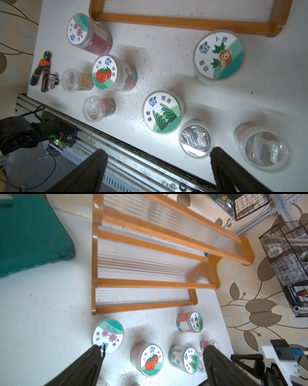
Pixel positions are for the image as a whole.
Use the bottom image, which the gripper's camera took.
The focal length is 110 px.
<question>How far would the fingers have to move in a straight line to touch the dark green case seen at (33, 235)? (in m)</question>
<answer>About 0.423 m.</answer>
